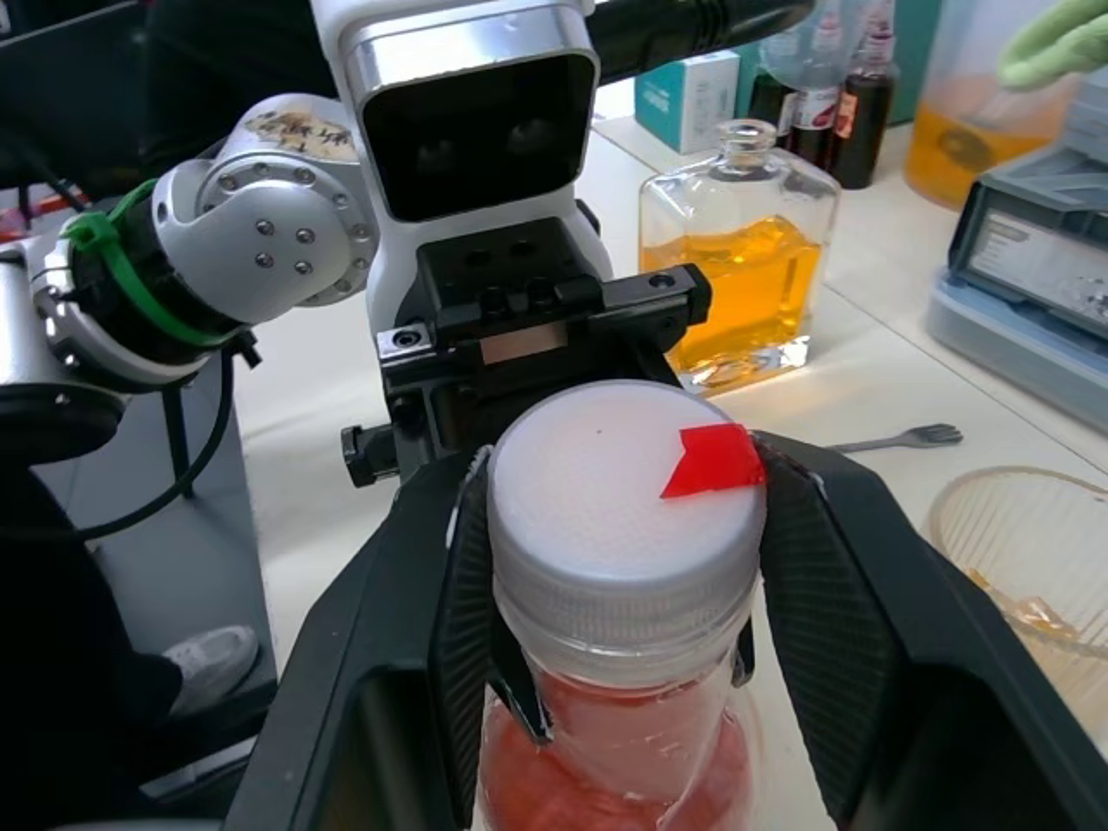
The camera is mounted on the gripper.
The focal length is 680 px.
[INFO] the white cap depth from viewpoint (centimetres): 7.6
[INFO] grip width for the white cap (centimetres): 3.4
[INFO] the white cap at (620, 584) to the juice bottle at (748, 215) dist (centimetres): 29.9
